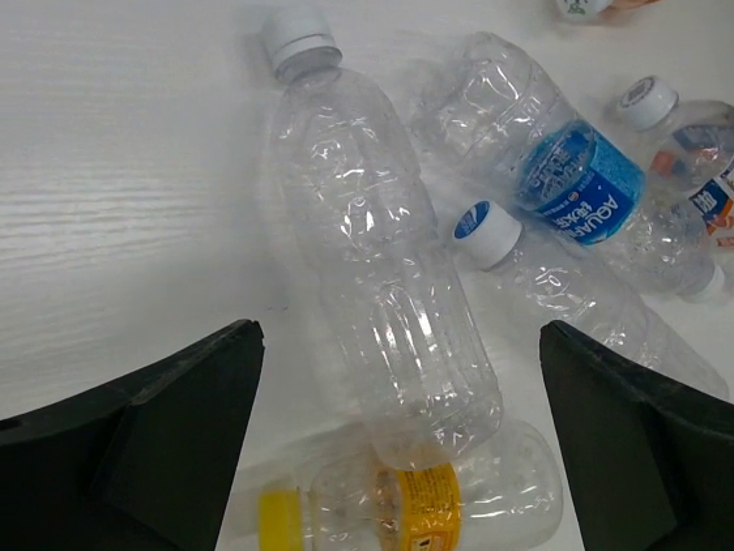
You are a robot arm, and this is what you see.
From the wrist camera's view, which side of the blue-labelled bottle at pixel <562, 165> faces away from the gripper: right or left? Answer: Right.
Tallying items from right to left across the image, does the white-labelled bottle at pixel <732, 197> get tallied before the unlabelled bottle at pixel <379, 274>? Answer: Yes.
After turning this image a quarter turn counterclockwise, is the white-labelled bottle at pixel <732, 197> above or below the yellow-capped bottle at pixel <405, 504>? Answer: Above.
Which way would you flick the unlabelled bottle at pixel <379, 274>, right or left from the camera's view, to widen its gap to the blue-capped bottle at pixel <575, 302>? Answer: Left.
Pick the item nearer the photo's left edge: the blue-labelled bottle at pixel <562, 165> or the yellow-capped bottle at pixel <405, 504>? Answer: The yellow-capped bottle.
